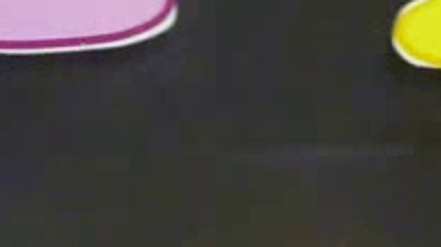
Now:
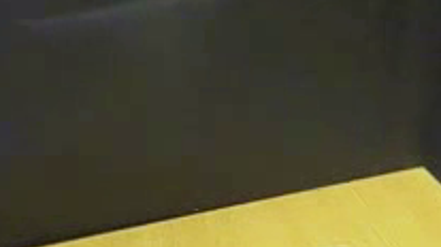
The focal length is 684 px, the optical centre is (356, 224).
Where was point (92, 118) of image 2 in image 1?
[249, 244]
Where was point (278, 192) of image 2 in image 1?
out of view
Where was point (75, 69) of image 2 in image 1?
[244, 197]
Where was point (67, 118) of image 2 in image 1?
[224, 240]
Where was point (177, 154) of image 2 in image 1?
out of view
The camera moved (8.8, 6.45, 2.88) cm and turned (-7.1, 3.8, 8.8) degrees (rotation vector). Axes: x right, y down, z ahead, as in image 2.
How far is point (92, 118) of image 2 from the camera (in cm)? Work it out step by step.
In image 1: (249, 244)
Lens distortion: too large to triangulate
Depth by eye ≈ 52.2 cm
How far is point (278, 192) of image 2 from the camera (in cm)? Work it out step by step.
In image 1: out of view, so can't triangulate
Depth by eye ≈ 64.6 cm
